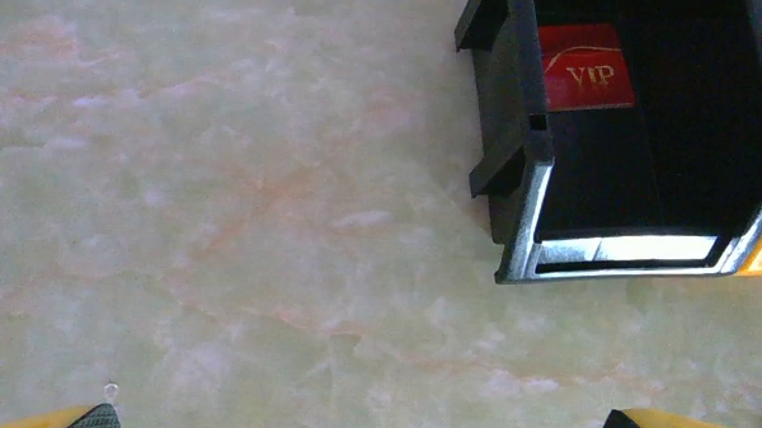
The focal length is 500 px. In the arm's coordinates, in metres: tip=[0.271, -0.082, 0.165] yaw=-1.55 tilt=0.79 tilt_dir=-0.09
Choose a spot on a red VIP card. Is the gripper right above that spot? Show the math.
Red VIP card: at (584, 66)
Spot straight below the gripper: (329, 394)
Gap right in the picture ≈ 0.144 m
Gap up in the picture ≈ 0.184 m
Picture right, in the arm's axes = (cos(yaw), sin(yaw)) = (cos(-1.55), sin(-1.55)) = (0.021, -1.000)
Picture up, in the arm's axes = (-sin(yaw), cos(yaw)) = (1.000, 0.021)
Move = gap right · picture right + gap up · picture up = 0.144 · (0.021, -1.000) + 0.184 · (1.000, 0.021) = (0.187, -0.140) m
Goal = tip + move = (0.271, -0.082) + (0.187, -0.140) = (0.458, -0.222) m
Length of the move = √(0.187² + (-0.140)²) = 0.234 m
Lined up (within 0.02 m)? 0.234 ≥ 0.02, so no
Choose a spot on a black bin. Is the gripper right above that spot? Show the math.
Black bin: at (521, 184)
Spot straight below the gripper: (329, 394)
Gap right in the picture ≈ 0.075 m
Gap up in the picture ≈ 0.083 m
Picture right, in the arm's axes = (cos(yaw), sin(yaw)) = (cos(-1.55), sin(-1.55)) = (0.021, -1.000)
Picture up, in the arm's axes = (-sin(yaw), cos(yaw)) = (1.000, 0.021)
Move = gap right · picture right + gap up · picture up = 0.075 · (0.021, -1.000) + 0.083 · (1.000, 0.021) = (0.085, -0.073) m
Goal = tip + move = (0.271, -0.082) + (0.085, -0.073) = (0.356, -0.155) m
Length of the move = √(0.085² + (-0.073)²) = 0.112 m
Lined up (within 0.02 m)? 0.112 ≥ 0.02, so no
